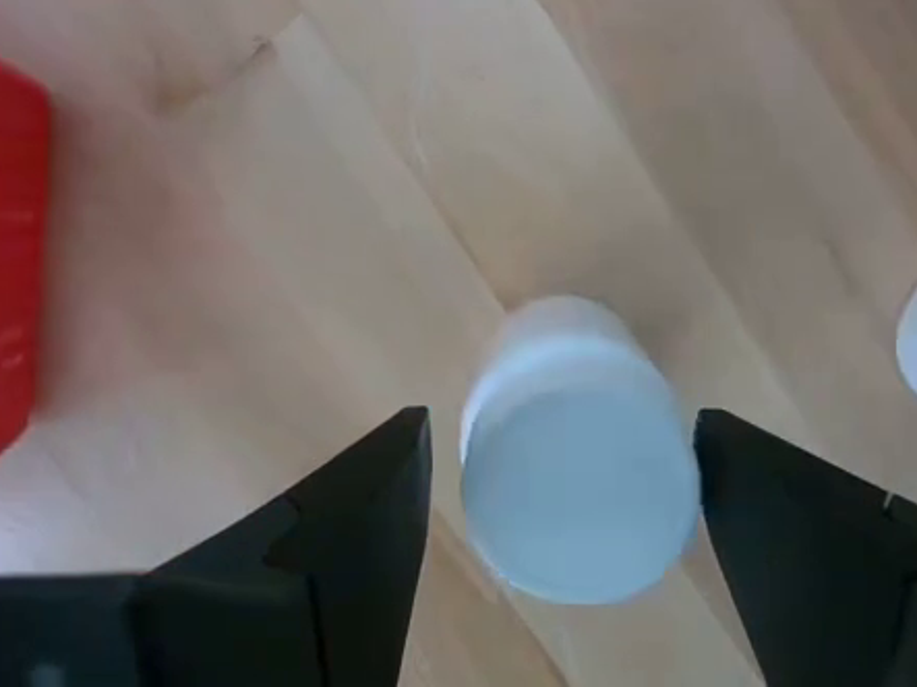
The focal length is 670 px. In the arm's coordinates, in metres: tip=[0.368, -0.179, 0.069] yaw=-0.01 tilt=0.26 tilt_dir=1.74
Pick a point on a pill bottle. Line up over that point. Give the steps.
Pill bottle: pixel (576, 452)
Spot straight below the gripper: (566, 437)
Error right in the picture ≈ 0.001 m
Error up in the picture ≈ 0.001 m
Picture right, in the arm's axes = (cos(yaw), sin(yaw)) = (cos(-0.01), sin(-0.01)) = (1.000, -0.010)
Picture up, in the arm's axes = (-sin(yaw), cos(yaw)) = (0.010, 1.000)
Move = error right × picture right + error up × picture up = 0.001 × (1.000, -0.010) + 0.001 × (0.010, 1.000) = (0.001, 0.001) m
New position = tip + move = (0.368, -0.179) + (0.001, 0.001) = (0.369, -0.178) m
Distance to move = √(0.001² + 0.001²) = 0.001 m
Lined up to begin with (within 0.02 m)? 0.001 < 0.02, so yes
